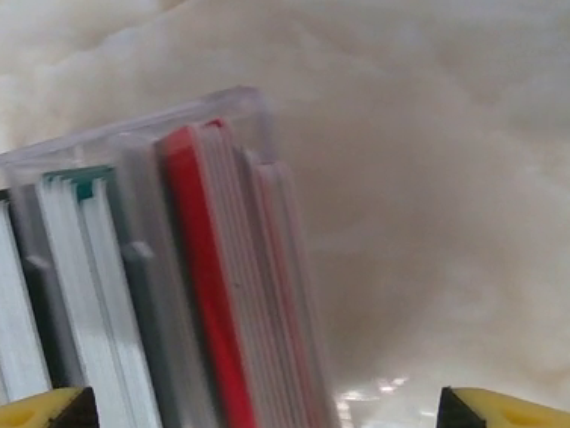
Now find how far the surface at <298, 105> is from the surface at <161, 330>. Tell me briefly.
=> They're about 7.3 cm apart.
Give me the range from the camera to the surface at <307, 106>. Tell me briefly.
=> I'd say 15.9 cm.
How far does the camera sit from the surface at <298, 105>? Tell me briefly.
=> It's 15.9 cm away.
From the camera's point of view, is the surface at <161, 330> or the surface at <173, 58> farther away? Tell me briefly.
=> The surface at <173, 58> is further.
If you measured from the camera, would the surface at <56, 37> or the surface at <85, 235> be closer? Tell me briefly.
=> The surface at <85, 235> is in front.
